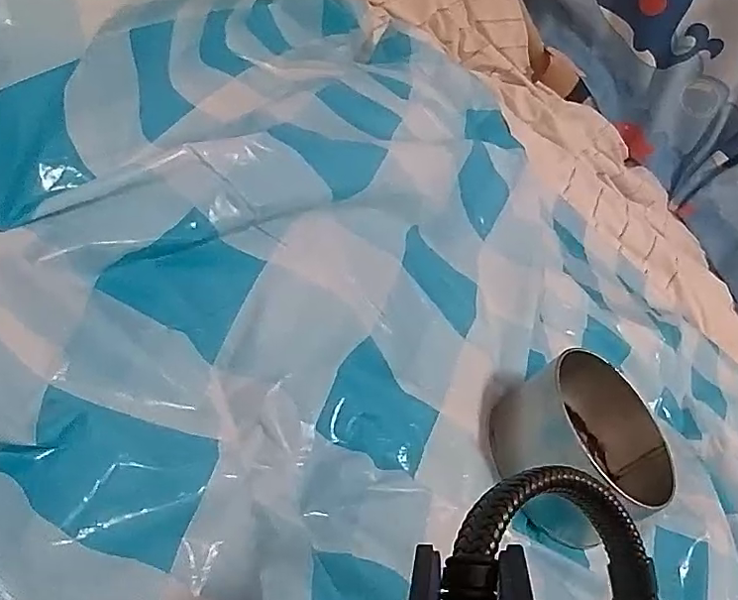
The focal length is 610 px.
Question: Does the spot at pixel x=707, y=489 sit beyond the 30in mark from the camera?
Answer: Nope

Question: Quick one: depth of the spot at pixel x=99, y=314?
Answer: Approx. 0.190m

